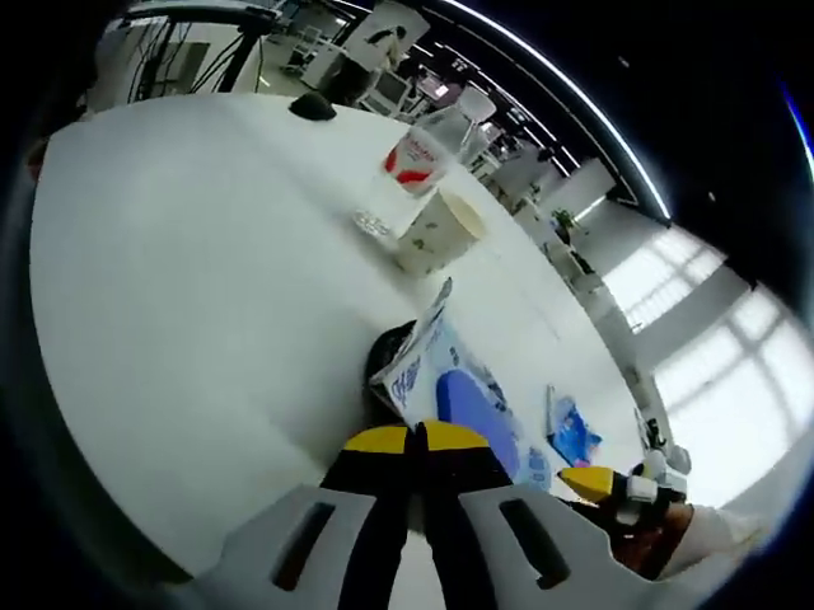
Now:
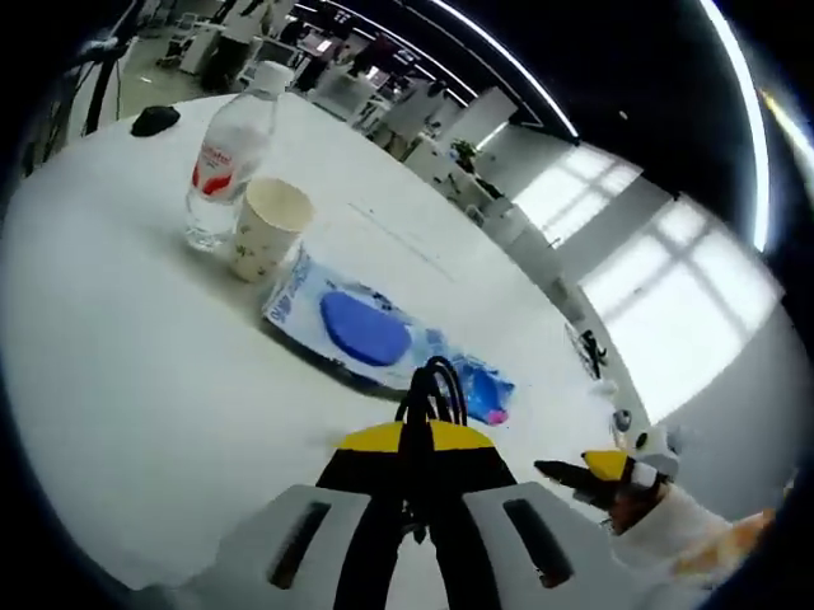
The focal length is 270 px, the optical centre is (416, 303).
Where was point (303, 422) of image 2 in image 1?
hidden
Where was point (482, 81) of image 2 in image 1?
[584, 151]
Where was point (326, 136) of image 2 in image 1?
[456, 178]
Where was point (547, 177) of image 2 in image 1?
[636, 258]
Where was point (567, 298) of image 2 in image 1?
[639, 383]
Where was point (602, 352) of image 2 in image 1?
[661, 442]
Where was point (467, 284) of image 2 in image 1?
[567, 343]
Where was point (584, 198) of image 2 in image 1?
[669, 284]
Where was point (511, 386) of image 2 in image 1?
[598, 440]
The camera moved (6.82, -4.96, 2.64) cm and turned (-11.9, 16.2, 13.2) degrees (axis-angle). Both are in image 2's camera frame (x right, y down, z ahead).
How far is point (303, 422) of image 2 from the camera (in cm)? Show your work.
In image 1: hidden, so can't triangulate
Depth ≈ 18.7 cm
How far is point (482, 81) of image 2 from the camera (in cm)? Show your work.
In image 1: (584, 151)
Lens distortion: too large to triangulate
Depth ≈ 431.9 cm
